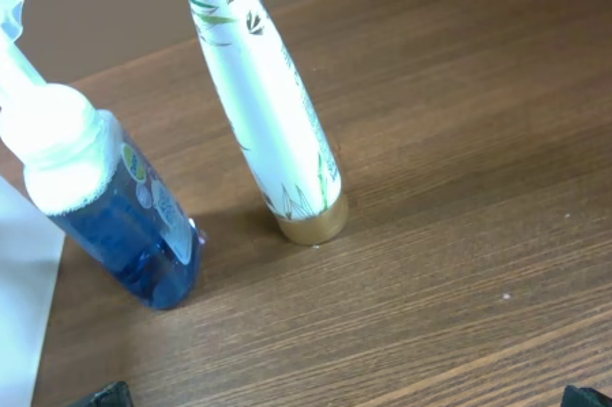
<question>To correct an aim that landed on the blue pump bottle at pixel column 105, row 191 when the white tube was the target, which way in the image should it move, right or left?</question>
<answer>Right.</answer>
<question>Measuring each object's horizontal distance from the right edge of the image, which is closer, the white tube or the blue pump bottle at pixel column 105, row 191?</question>
<answer>The white tube.</answer>
